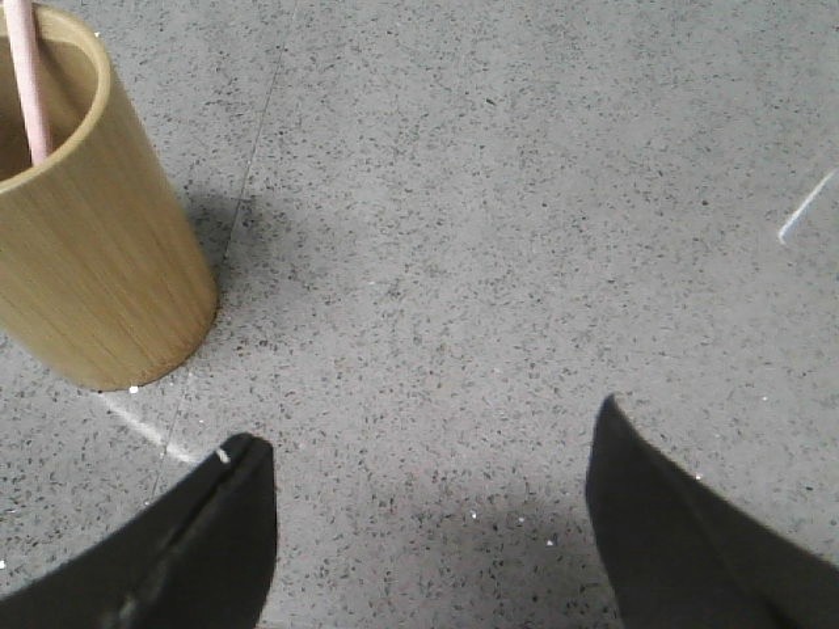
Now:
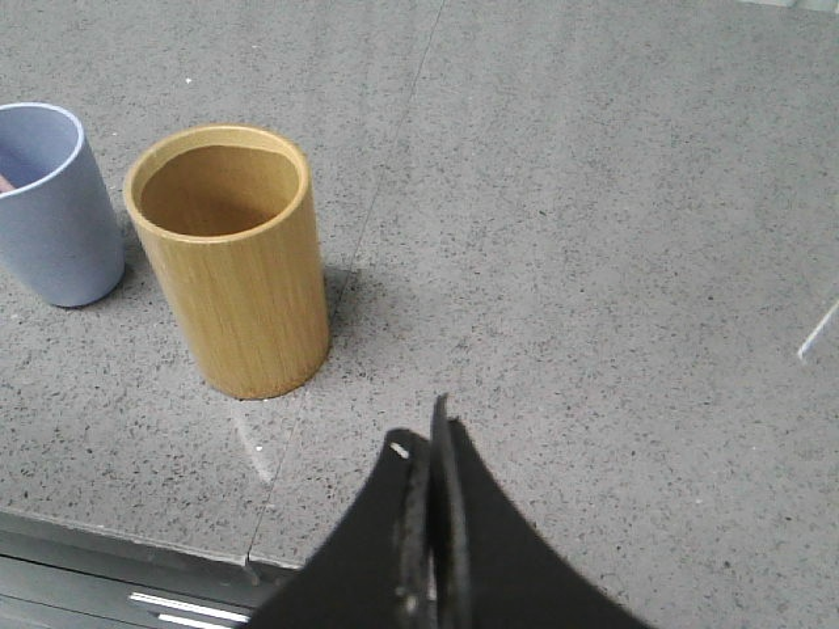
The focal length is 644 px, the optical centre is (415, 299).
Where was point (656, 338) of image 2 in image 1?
[639, 262]
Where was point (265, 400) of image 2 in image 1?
[133, 389]
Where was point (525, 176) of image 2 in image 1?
[466, 52]
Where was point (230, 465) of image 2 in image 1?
[89, 485]
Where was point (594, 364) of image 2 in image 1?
[562, 304]
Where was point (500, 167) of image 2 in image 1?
[433, 41]
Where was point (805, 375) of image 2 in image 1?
[823, 296]
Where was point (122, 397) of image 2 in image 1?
out of view
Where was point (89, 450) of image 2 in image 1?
out of view
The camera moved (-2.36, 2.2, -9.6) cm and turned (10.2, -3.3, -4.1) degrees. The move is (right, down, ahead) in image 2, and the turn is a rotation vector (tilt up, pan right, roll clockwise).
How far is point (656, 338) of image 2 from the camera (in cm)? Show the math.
Match in image 1: (639, 262)
Lens distortion: small
Without the rotation = (639, 262) rotated by (-10.2, 3.3, 4.1) degrees = (681, 396)
Parallax in y = 396 − 338 = 58 px
Pixels from centre = 396 − 299 = 97 px
Depth = (focal length × move down − pixels from centre × move ahead) / parallax = (644 × 2.2 − 97 × (-9.6)) / 58 = (1416.8 − (-931.2)) / 58 = 2348 / 58 = 40.5 cm
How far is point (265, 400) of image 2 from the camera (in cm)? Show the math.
Match in image 1: (133, 389)
Lens distortion: small
Without the rotation = (133, 389) rotated by (-10.2, 3.3, 4.1) degrees = (156, 487)
Parallax in x = 156 − 265 = -109 px
Pixels from centre = 156 − 415 = -259 px
Depth = (focal length × move right − pixels from centre × move ahead) / parallax = (644 × (-2.36) − (-259) × (-9.6)) / (-109) = (-1519.84 − 2486.4) / (-109) = -4006.24 / (-109) = 36.8 cm
